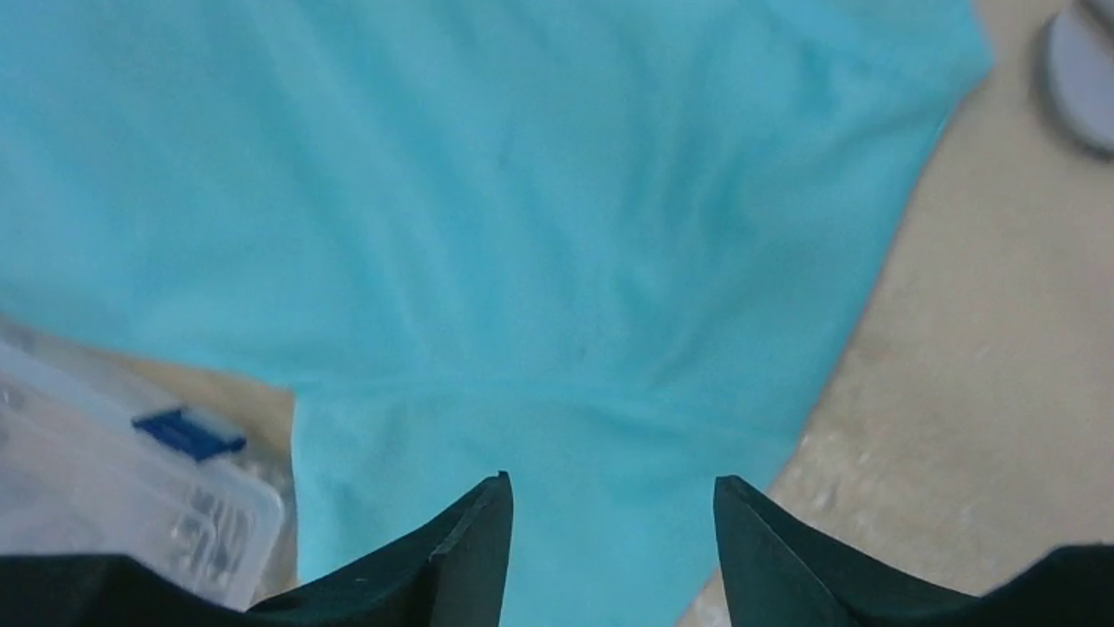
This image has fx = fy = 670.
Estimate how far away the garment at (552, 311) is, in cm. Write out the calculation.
Real span ~ 31.7 cm
Endpoints: (6, 311), (859, 311)
Apparent span = 859 - 6 = 853 px
Depth = focal length * real span / apparent span = 670 * 31.7 / 853 = 24.9 cm
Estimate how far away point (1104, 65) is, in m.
0.199
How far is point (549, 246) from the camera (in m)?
0.233
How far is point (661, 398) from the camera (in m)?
0.232
